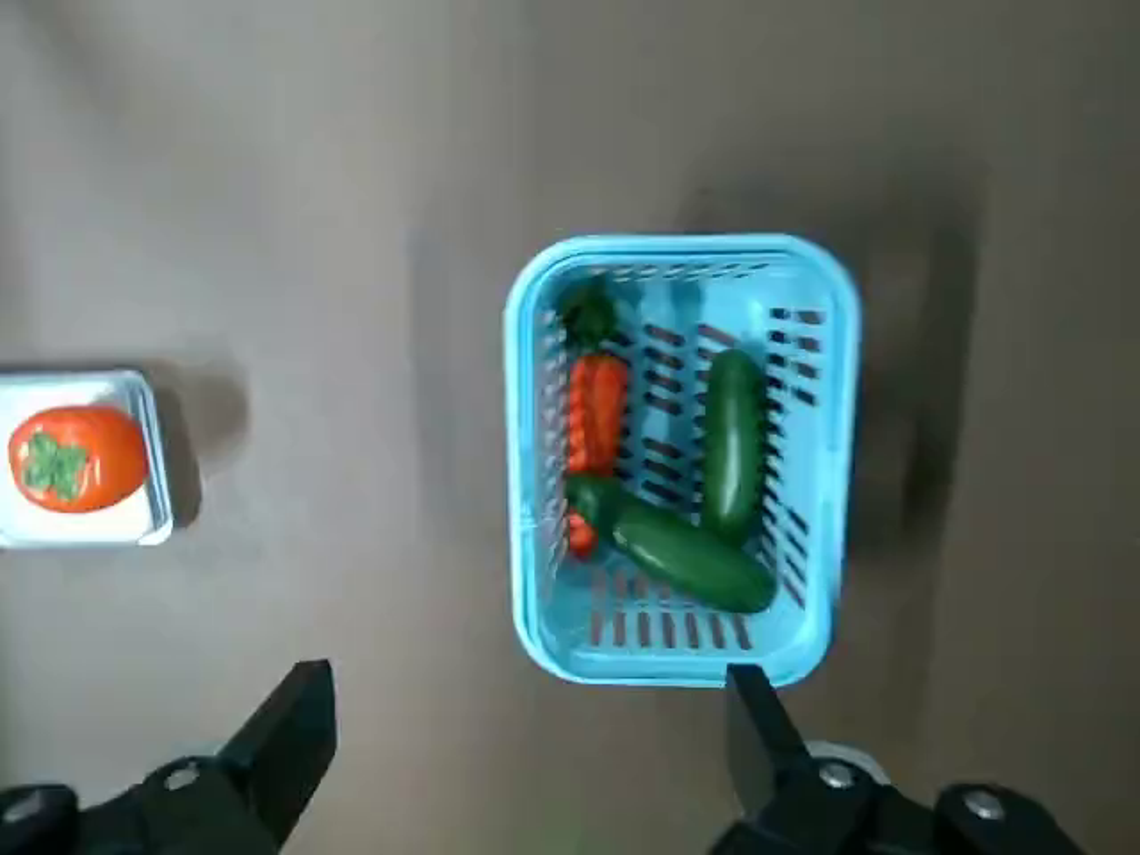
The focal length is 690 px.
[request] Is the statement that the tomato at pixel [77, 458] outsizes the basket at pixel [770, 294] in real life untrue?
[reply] yes
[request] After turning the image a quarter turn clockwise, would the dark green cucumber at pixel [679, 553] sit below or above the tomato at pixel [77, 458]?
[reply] below
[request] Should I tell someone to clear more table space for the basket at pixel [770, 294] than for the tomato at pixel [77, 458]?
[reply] yes
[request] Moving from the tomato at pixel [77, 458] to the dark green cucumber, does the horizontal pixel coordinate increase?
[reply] yes
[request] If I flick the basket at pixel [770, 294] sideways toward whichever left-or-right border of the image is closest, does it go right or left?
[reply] right
